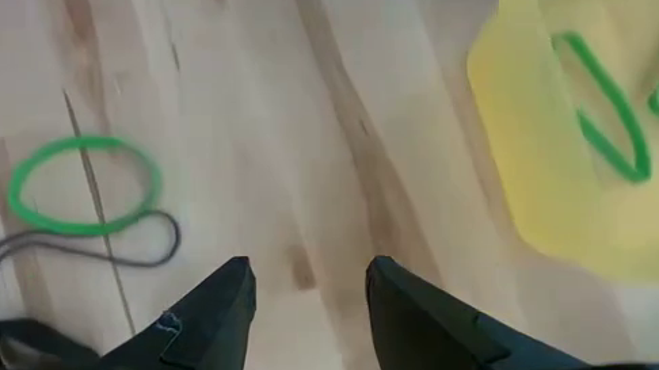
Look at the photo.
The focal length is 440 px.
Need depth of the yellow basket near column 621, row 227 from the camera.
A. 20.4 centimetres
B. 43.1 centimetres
A
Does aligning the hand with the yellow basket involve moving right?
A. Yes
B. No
A
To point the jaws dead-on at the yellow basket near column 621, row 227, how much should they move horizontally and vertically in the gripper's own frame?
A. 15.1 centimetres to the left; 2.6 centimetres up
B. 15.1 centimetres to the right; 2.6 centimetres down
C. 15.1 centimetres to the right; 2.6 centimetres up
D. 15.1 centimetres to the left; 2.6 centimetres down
B
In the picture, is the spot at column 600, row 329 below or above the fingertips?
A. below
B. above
A
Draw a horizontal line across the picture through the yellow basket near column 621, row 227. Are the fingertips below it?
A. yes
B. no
A
